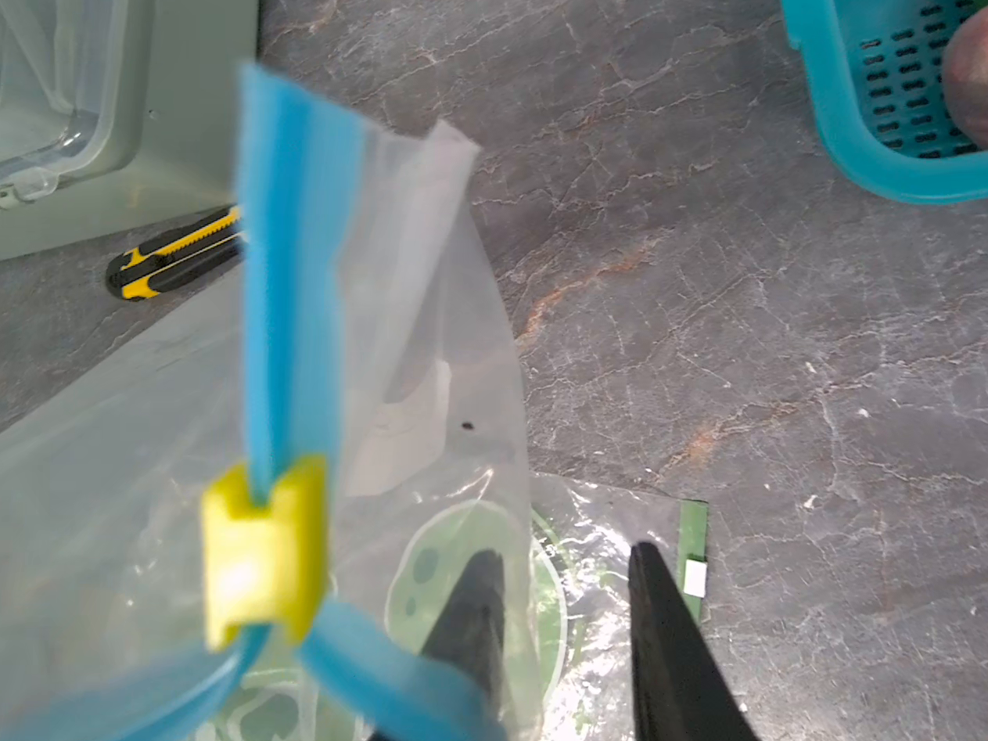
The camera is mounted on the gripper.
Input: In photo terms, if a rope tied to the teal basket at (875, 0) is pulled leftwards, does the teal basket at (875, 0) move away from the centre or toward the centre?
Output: toward the centre
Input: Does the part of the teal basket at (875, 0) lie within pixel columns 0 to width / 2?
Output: no
